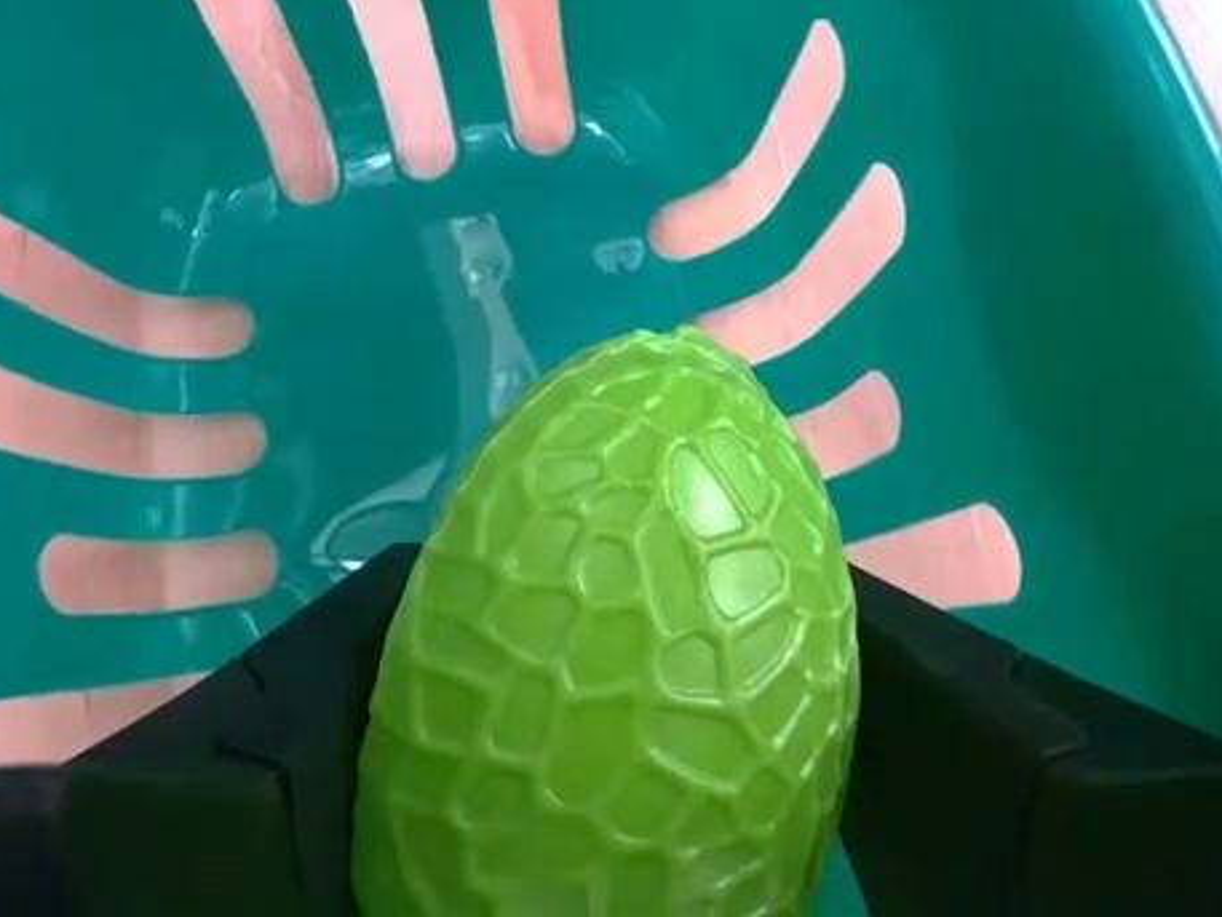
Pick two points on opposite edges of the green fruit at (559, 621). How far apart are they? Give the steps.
True span ≈ 4.2 cm
Opposite edges: (394, 621), (857, 621)
Span in pixels = 857 − 394 = 463 px
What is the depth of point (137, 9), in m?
0.15
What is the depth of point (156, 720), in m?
0.06
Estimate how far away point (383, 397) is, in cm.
18.5
